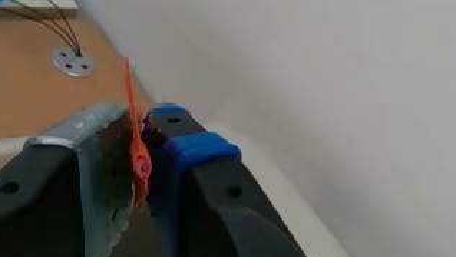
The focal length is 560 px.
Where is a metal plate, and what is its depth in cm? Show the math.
Position in the image: (75, 65)
Opposite edges: (52, 57), (93, 69)
Apparent size = √((93 - 52)² + (69 - 57)²) = 43 px
Actual size ≈ 7.4 cm
Distance = focal length × actual size / apparent size = 560 × 7.4 / 43 = 96.4 cm
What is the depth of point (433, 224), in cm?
65.3
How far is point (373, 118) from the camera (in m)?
0.692
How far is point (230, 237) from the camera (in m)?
0.078
